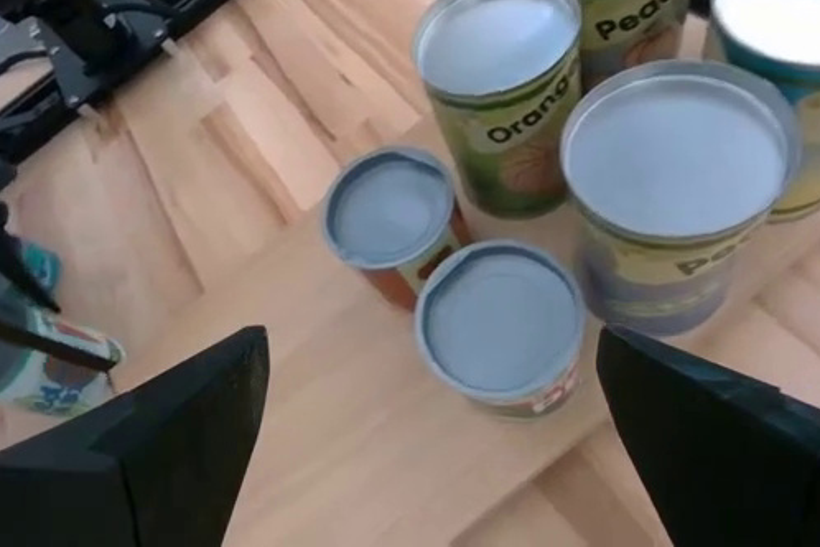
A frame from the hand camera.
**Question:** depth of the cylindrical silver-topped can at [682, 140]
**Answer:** 172 mm

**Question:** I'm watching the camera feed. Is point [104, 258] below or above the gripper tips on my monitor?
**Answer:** above

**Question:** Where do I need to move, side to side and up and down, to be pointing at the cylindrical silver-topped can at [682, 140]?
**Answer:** right by 84 mm, then up by 29 mm

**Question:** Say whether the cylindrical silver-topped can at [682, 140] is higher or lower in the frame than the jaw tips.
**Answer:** higher

